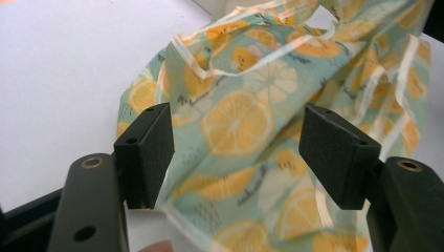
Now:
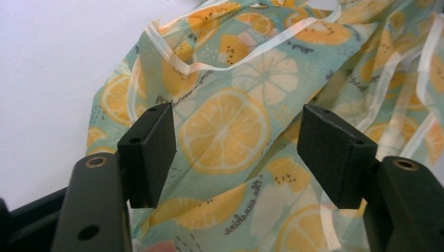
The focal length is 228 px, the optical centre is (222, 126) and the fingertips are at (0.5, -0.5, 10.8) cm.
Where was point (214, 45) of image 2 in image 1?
[227, 55]
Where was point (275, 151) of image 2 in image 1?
[279, 144]
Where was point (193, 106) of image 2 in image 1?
[210, 103]
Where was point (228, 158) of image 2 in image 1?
[240, 144]
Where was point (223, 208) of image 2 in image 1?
[236, 184]
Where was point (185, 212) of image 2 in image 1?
[205, 185]
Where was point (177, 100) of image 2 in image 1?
[195, 99]
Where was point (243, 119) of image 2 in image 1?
[252, 114]
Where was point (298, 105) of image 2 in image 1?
[298, 104]
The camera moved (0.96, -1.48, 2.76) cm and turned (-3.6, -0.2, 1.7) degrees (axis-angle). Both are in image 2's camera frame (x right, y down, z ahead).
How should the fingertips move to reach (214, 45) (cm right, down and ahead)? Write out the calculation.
Match in image 1: (227, 55)
Lens distortion: small
With the camera's turn undone = (227, 55) rotated by (3.6, 0.2, -1.7) degrees = (226, 39)
Parallax in x = 226 - 214 = 12 px
Pixels from centre = 226 - 222 = 4 px
Depth = (focal length * move right - pixels from centre * move ahead) / parallax = (228 * 0.96 - 4 * 2.76) / 12 = (218.88 - 11.04) / 12 = 207.84 / 12 = 17.3 cm
Right of the camera = (x - centre x) * depth / focal length = (214 - 222) * 17.3 / 228 = -0.6 cm
Down from the camera = (y - centre y) * depth / focal length = (45 - 126) * 17.3 / 228 = -6.1 cm
From the fingertips = (right, down, depth) - fingertips = (-0.6, -6.1, 17.3) - (0.5, -0.5, 10.8) = (-1.1, -5.6, 6.5) cm
Would the fingertips close on that exact spot? no
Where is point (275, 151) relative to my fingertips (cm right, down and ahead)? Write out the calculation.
Match in image 1: (279, 144)
Lens distortion: small
With the camera's turn undone = (279, 144) rotated by (3.6, 0.2, -1.7) degrees = (280, 128)
Parallax in y = 128 - 151 = -23 px
Pixels from centre = 128 - 126 = 2 px
Depth = (focal length * move down - pixels from centre * move ahead) / parallax = (228 * (-1.48) - 2 * 2.76) / (-23) = (-337.44 - 5.52) / (-23) = -342.96 / (-23) = 14.9 cm
Right of the camera = (x - centre x) * depth / focal length = (275 - 222) * 14.9 / 228 = 3.5 cm
Down from the camera = (y - centre y) * depth / focal length = (151 - 126) * 14.9 / 228 = 1.6 cm
From the fingertips = (right, down, depth) - fingertips = (3.5, 1.6, 14.9) - (0.5, -0.5, 10.8) = (3.0, 2.1, 4.1) cm
Would the fingertips close on that exact spot? no
